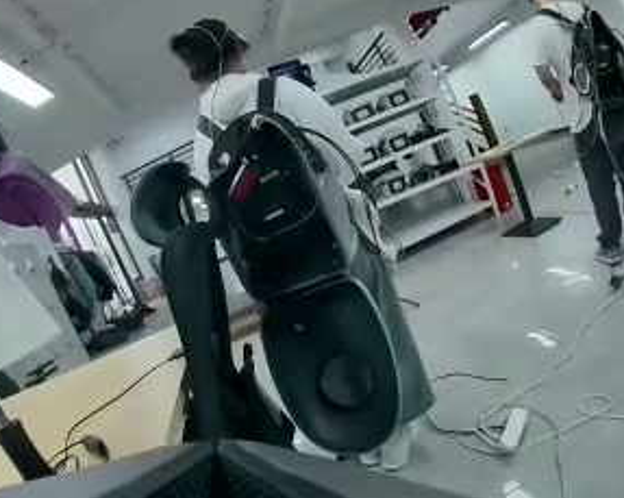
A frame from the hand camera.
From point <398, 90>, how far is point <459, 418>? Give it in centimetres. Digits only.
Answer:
319.6
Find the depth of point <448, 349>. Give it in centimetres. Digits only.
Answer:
167.6
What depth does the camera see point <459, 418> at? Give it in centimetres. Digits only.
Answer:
118.1
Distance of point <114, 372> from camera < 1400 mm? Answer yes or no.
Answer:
Yes.
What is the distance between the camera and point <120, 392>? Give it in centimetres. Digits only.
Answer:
58.0
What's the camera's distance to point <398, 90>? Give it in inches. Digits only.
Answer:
134.2
